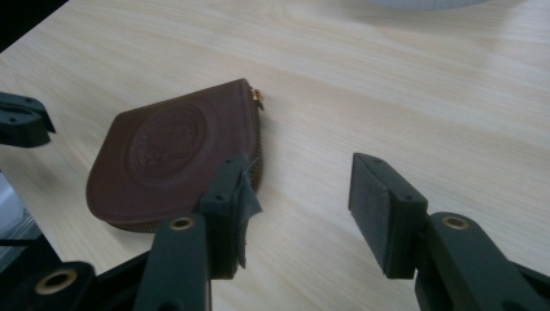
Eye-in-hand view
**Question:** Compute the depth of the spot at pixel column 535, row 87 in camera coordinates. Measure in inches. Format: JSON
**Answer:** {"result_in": 5.8}

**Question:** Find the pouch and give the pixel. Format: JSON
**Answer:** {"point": [169, 156]}

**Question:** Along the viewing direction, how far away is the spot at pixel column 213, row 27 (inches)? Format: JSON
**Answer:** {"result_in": 10.4}

